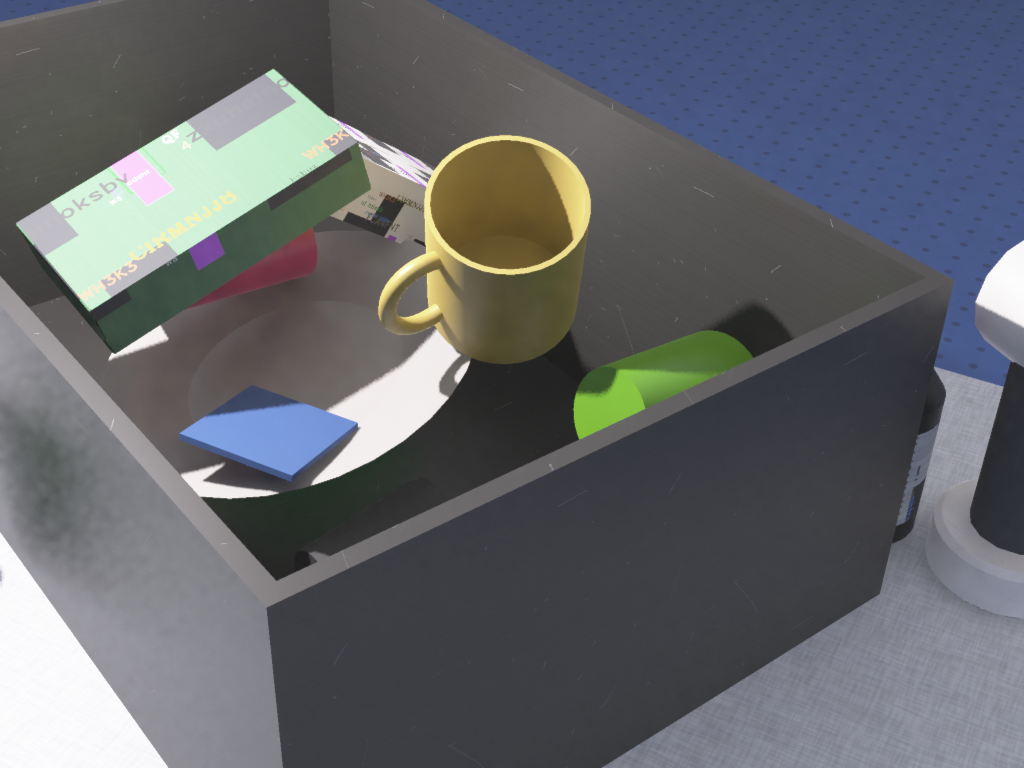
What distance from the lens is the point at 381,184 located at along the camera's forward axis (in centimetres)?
87.3

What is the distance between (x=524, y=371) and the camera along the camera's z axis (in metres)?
1.036

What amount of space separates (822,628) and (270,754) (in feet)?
1.220

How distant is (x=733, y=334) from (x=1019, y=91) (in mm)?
2348

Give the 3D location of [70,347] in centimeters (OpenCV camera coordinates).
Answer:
(-32.2, -2.7, 104.6)

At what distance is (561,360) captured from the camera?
1.034m

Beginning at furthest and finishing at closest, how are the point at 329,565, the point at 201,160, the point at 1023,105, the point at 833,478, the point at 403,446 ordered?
the point at 1023,105 > the point at 403,446 > the point at 201,160 > the point at 833,478 > the point at 329,565

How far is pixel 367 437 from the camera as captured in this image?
80.3 cm

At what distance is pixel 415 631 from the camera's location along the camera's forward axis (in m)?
0.593

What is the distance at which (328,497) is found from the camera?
0.916 m

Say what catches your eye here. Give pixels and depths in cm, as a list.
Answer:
- mug (498, 228): 84.9 cm
- tile (269, 432): 79.3 cm

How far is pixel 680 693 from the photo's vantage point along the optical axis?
0.764m

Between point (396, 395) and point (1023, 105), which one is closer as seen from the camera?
point (396, 395)

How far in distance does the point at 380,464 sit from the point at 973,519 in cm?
37.4

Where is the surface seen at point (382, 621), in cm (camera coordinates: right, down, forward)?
(-5.2, 9.5, 57.6)

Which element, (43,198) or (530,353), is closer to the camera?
(530,353)

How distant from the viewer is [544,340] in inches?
31.92

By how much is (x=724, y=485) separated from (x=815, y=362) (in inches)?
2.88
